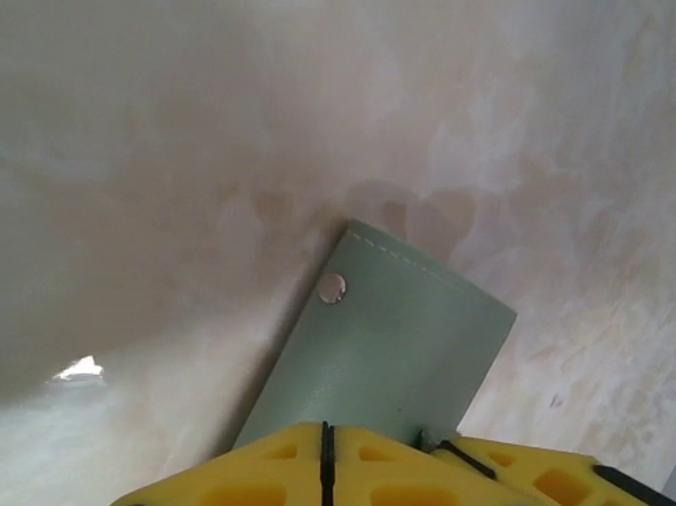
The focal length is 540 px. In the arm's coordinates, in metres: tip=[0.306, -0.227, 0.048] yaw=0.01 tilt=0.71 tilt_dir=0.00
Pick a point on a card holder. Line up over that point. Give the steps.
Card holder: pixel (394, 339)
Spot straight below the gripper: (228, 361)
Gap right in the image ≈ 0.033 m
Gap up in the image ≈ 0.001 m
Image right, in the arm's axes = (cos(yaw), sin(yaw)) = (cos(0.01), sin(0.01)) = (1.000, 0.010)
Image up, in the arm's axes = (-sin(yaw), cos(yaw)) = (-0.010, 1.000)
Move = gap right × image right + gap up × image up = 0.033 × (1.000, 0.010) + 0.001 × (-0.010, 1.000) = (0.033, 0.001) m
Goal = tip + move = (0.306, -0.227) + (0.033, 0.001) = (0.339, -0.226) m
Distance to move = √(0.033² + 0.001²) = 0.033 m
Lined up before moving (within 0.02 m)? 0.033 ≥ 0.02, so no
